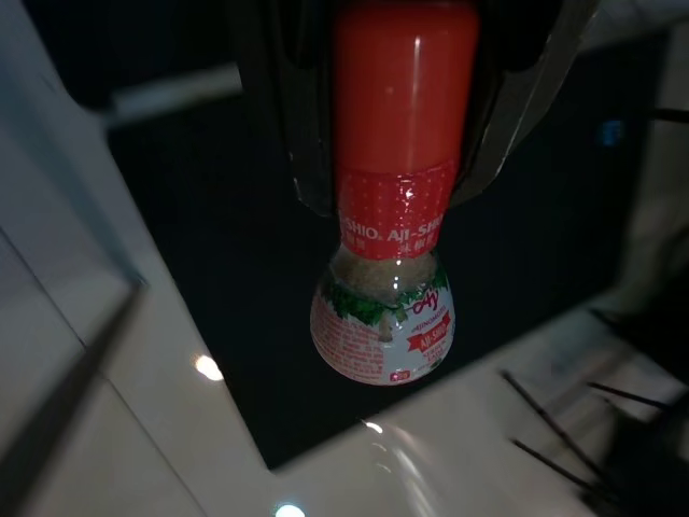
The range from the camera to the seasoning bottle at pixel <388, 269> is 3.5 inches.
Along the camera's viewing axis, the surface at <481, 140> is 2.9 inches out.
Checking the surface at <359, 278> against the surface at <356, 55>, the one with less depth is the surface at <356, 55>.
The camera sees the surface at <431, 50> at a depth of 2.4 inches.
